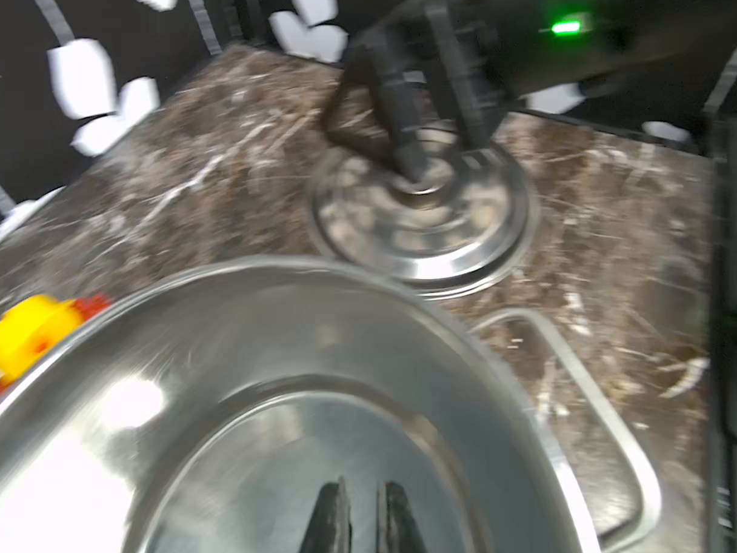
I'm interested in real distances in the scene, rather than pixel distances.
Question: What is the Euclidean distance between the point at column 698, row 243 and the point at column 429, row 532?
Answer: 392mm

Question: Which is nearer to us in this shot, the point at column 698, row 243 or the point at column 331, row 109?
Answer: the point at column 331, row 109

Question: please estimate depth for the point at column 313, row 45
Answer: 720mm

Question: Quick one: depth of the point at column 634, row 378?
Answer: 350mm

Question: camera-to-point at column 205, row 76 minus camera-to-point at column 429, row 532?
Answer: 385mm

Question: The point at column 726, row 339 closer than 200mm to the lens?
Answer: no

